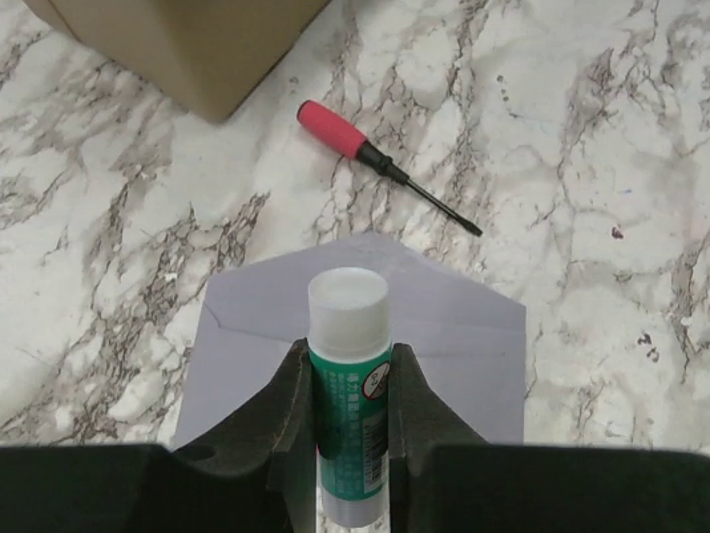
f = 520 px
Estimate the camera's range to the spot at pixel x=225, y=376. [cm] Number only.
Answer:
34.4
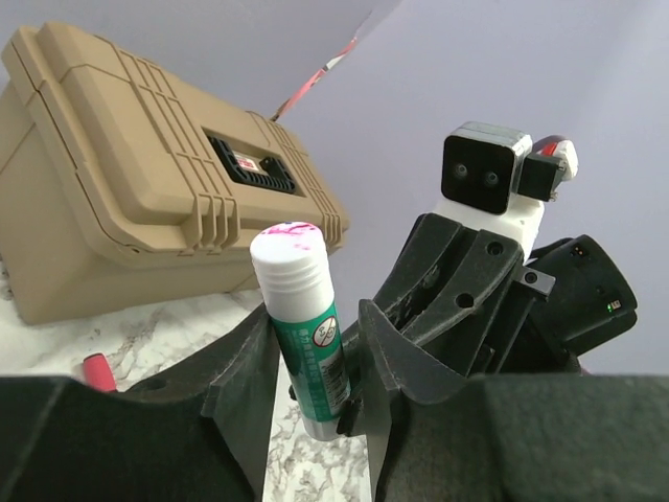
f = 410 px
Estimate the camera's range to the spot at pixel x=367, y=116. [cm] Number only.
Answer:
82.6
